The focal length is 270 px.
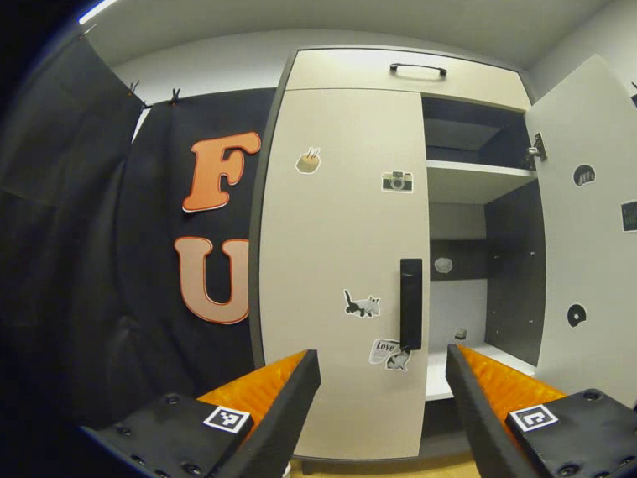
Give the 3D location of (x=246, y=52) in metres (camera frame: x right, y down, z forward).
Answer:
(-0.682, -1.606, 1.574)

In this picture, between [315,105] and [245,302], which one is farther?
[245,302]

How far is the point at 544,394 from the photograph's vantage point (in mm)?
62

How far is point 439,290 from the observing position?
71.5 centimetres

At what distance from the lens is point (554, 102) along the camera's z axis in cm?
29.9

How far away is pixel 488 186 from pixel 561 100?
0.286m

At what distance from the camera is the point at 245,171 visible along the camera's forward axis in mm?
884

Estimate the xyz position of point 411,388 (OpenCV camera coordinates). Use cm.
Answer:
(13.3, 27.7, 35.1)

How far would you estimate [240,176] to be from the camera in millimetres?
883

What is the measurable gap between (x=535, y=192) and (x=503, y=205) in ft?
0.506

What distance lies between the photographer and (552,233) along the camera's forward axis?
1.135ft

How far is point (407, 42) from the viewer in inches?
60.11

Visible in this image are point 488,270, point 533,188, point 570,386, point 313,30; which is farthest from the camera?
point 313,30

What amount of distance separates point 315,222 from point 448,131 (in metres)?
0.461

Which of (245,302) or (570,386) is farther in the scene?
(245,302)

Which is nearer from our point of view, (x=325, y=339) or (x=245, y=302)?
(x=325, y=339)

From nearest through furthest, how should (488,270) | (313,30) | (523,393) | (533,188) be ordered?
(523,393)
(533,188)
(488,270)
(313,30)

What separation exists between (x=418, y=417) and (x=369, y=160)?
1.679ft

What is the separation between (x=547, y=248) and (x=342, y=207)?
1.279 ft

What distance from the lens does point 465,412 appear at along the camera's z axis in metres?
0.082

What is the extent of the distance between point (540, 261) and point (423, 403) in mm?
380

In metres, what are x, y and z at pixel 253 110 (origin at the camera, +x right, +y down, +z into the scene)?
(-0.279, -0.552, 0.919)

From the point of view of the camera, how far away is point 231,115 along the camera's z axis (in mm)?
921
